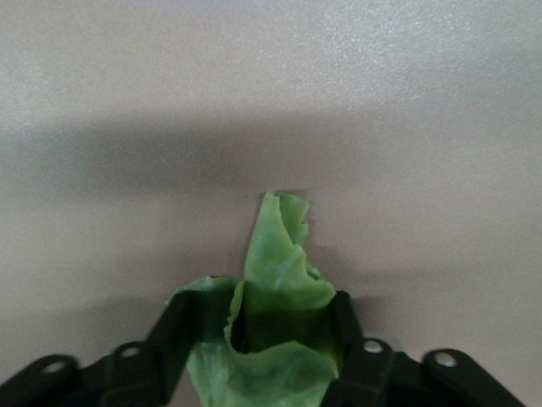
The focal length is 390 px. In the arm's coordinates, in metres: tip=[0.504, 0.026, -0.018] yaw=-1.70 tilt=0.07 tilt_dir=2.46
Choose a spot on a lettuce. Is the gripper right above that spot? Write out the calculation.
Lettuce: pixel (263, 352)
Where the gripper would land: (261, 309)
Error right in the image ≈ 0.005 m
Error up in the image ≈ 0.009 m (measured parallel to the ground, though from here the point appears below the landing spot)
Image right, in the arm's axes = (cos(yaw), sin(yaw)) = (cos(-1.70), sin(-1.70)) = (-0.129, -0.992)
Image up, in the arm's axes = (-sin(yaw), cos(yaw)) = (0.992, -0.129)
Move = error right × image right + error up × image up = 0.005 × (-0.129, -0.992) + 0.009 × (0.992, -0.129) = (0.008, -0.006) m
New position = tip + move = (0.504, 0.026) + (0.008, -0.006) = (0.512, 0.020) m
Distance to move = √(0.008² + (-0.006)²) = 0.010 m
Lined up (within 0.02 m)? 0.010 < 0.02, so yes
